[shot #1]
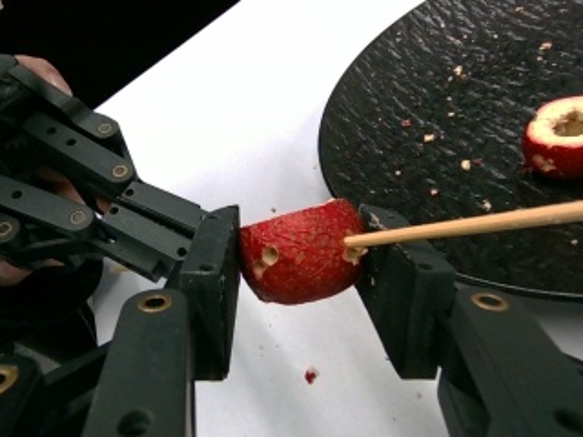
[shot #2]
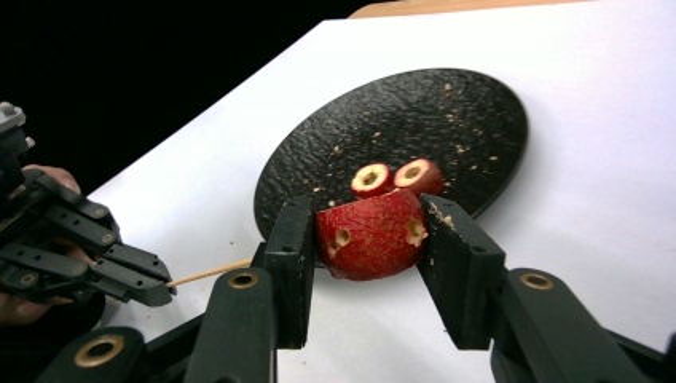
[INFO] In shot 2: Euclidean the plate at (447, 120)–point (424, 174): 8 cm
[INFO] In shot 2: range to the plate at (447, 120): 27 cm
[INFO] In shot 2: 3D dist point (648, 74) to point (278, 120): 34 cm
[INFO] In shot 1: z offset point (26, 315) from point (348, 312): 3 cm
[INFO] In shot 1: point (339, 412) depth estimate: 14 cm
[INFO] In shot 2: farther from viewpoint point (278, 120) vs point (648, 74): Point (278, 120)
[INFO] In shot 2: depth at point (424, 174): 21 cm
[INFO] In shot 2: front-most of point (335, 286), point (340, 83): Point (335, 286)
